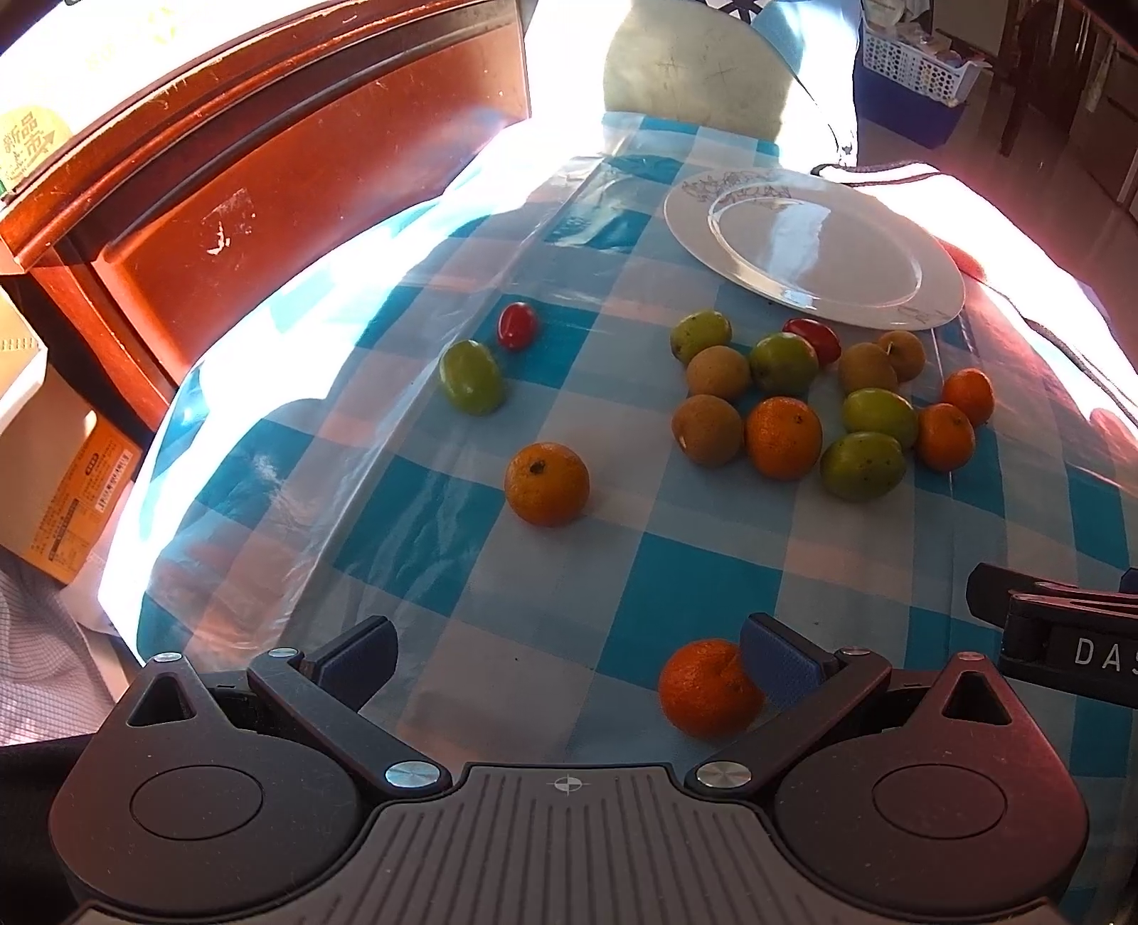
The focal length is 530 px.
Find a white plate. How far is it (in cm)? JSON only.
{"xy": [816, 245], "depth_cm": 29.2}
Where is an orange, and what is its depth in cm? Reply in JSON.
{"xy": [547, 477], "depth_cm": 18.8}
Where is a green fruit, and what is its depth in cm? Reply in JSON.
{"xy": [867, 409], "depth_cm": 19.7}
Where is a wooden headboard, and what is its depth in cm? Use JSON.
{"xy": [302, 133], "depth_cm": 23.0}
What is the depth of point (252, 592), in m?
0.196
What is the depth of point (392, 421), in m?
0.235
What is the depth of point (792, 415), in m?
0.191
